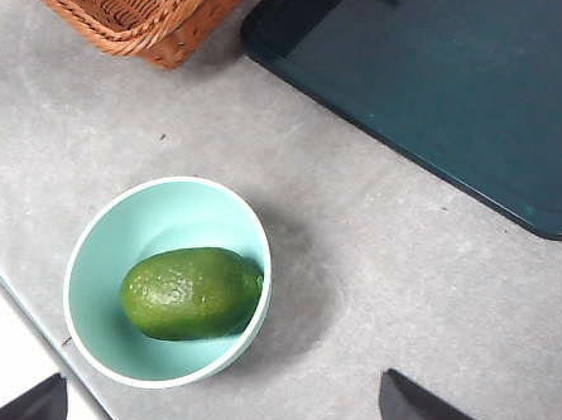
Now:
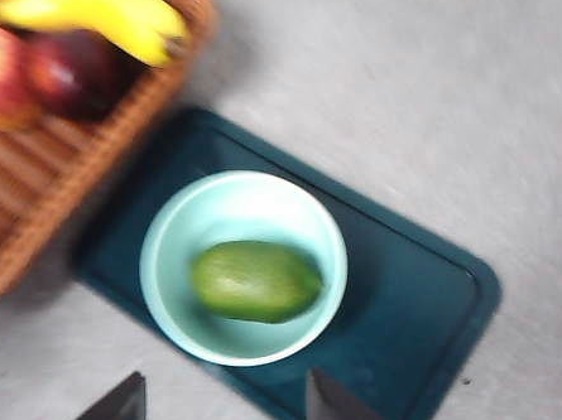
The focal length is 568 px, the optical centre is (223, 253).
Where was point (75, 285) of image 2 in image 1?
[240, 59]
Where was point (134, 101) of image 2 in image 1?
out of view
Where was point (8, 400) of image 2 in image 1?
[166, 158]
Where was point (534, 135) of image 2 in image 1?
out of view
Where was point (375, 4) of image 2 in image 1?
out of view
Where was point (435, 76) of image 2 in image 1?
out of view
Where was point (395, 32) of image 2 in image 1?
out of view
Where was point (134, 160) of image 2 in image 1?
out of view
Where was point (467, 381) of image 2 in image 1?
out of view
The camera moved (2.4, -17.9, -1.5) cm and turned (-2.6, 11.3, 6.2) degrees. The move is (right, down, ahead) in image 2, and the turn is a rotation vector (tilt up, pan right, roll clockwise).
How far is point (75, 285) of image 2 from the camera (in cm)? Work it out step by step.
Same point in image 1: (240, 59)
Lens distortion: small
With the camera's turn undone = (240, 59) rotated by (2.6, -11.3, -6.2) degrees = (103, 31)
Parallax in y = 31 - 285 = -254 px
Pixels from centre = 31 - 253 = -222 px
Depth = (focal length * move down - pixels from centre * move ahead) / parallax = (568 * (-17.9) - (-222) * (-1.5)) / (-254) = (-10167.2 - 333) / (-254) = -10500.2 / (-254) = 41.3 cm
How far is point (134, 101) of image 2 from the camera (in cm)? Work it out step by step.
Same point in image 1: out of view, so can't triangulate
Depth ~ 37.3 cm
